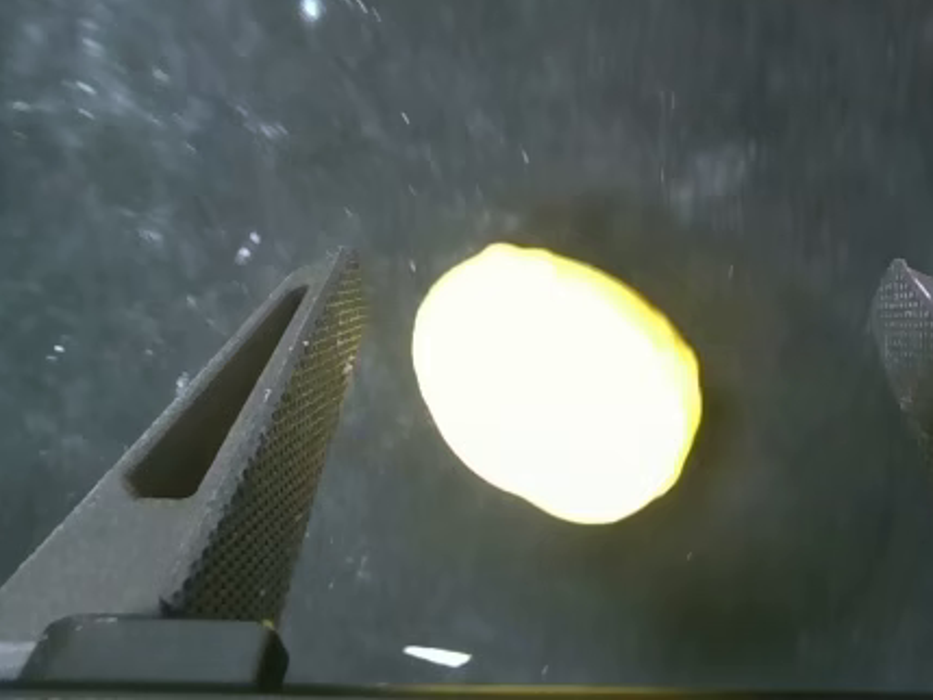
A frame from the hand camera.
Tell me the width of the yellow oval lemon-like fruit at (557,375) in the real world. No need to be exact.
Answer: It's about 8 centimetres across.
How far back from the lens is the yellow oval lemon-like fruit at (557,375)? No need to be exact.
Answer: I'd estimate 17 centimetres.
